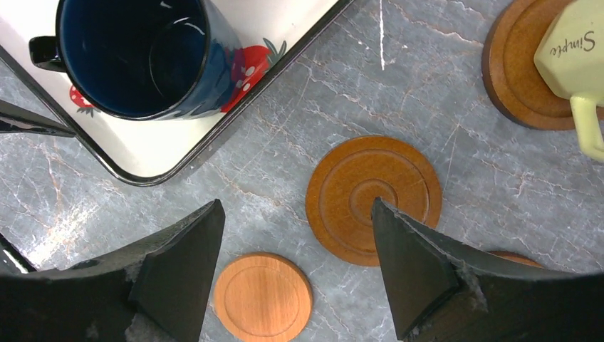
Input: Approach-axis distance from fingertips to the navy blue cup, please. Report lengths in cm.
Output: 14.4 cm
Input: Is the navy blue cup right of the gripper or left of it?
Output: left
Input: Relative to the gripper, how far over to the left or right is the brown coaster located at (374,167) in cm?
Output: right: 6.1 cm
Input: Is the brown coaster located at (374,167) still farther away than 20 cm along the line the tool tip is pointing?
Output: no
